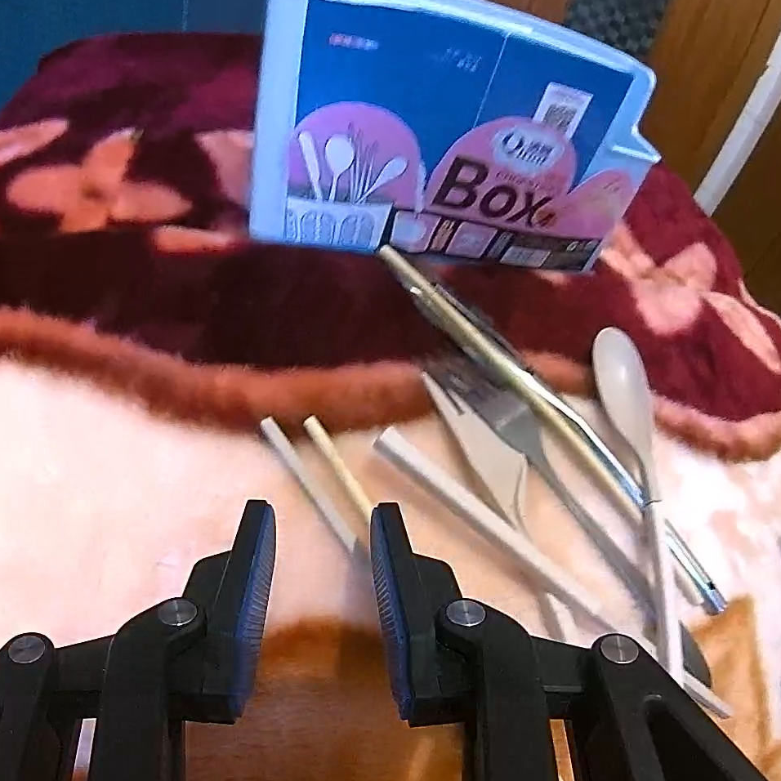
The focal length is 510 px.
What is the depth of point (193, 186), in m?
0.239
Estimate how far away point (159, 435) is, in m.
0.150
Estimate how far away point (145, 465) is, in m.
0.143
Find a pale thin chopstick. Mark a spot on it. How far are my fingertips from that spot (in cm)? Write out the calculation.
Where the fingertips would meet: pixel (326, 517), depth ≈ 13.1 cm
Pale thin chopstick: pixel (272, 430), depth ≈ 15.5 cm
Ahead = object depth − fingertip depth = 15.5 − 13.1 = 2.4 cm
Right of the fingertips ≈ -1.7 cm
Down from the fingertips ≈ -2.1 cm
Distance = √(ahead² + right² + down²) = √(2.4² + (-1.7)² + (-2.1)²) = 3.6 cm
